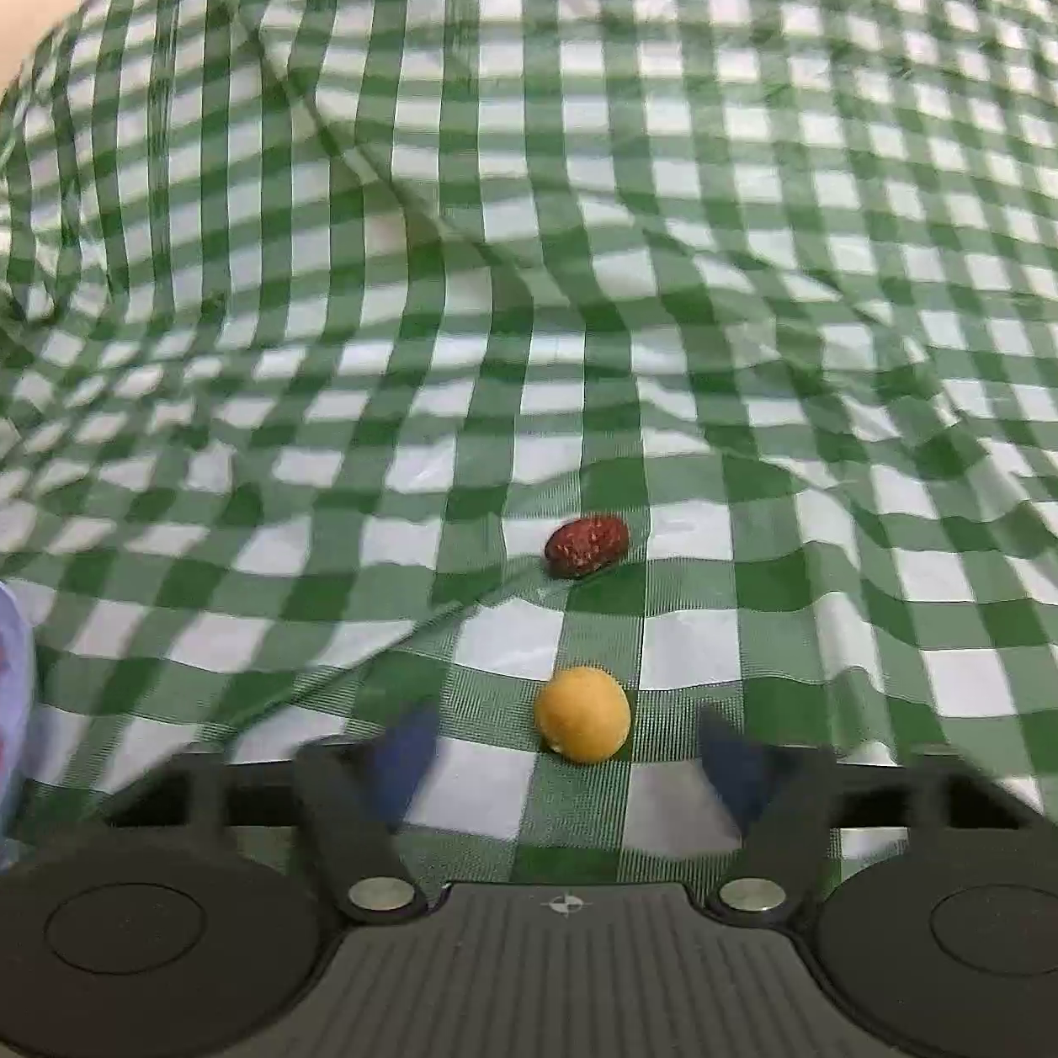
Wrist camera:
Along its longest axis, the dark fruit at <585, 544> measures 3.2 centimeters.
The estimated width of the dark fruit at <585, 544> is 2.0 centimeters.
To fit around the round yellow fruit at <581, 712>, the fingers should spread 2.7 centimeters.
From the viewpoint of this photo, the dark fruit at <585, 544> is 22.8 centimeters away.
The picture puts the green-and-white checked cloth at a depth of 37.1 centimeters.
